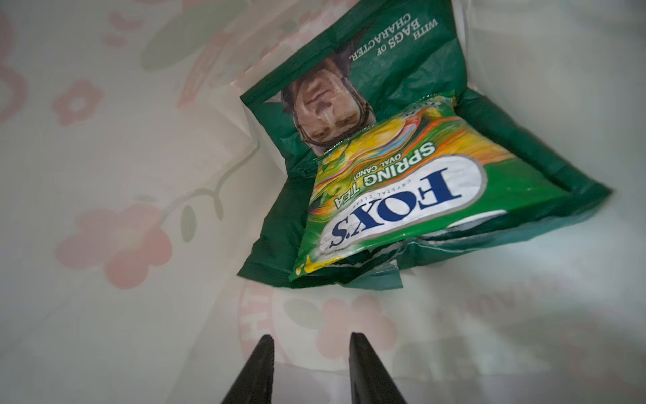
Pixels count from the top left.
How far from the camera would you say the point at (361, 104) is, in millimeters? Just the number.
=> 205
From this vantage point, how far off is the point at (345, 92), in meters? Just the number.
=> 0.203
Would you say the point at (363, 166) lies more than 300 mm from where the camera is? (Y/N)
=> N
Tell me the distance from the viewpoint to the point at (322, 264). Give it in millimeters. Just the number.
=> 136
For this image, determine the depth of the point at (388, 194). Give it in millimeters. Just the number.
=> 136
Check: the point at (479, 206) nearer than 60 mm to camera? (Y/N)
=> N
